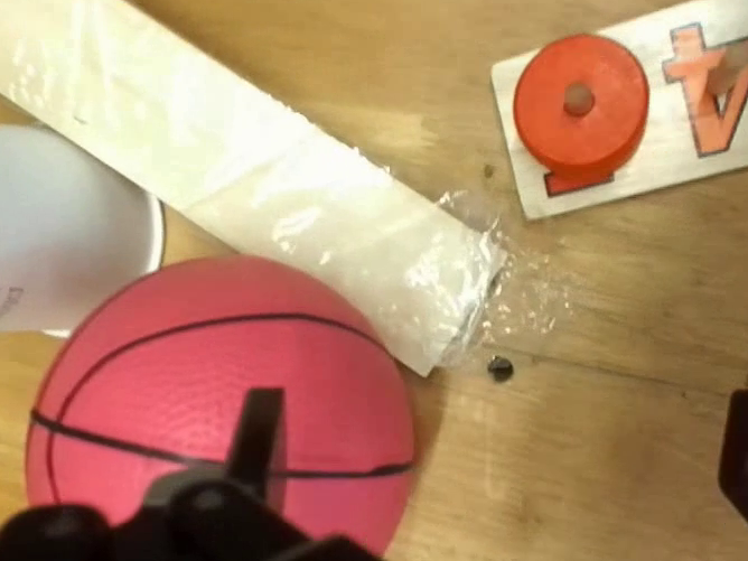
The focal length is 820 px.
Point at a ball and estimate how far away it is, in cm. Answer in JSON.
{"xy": [158, 372], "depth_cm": 21.9}
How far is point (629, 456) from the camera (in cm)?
28.5
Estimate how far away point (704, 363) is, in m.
0.275
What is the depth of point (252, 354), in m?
0.222
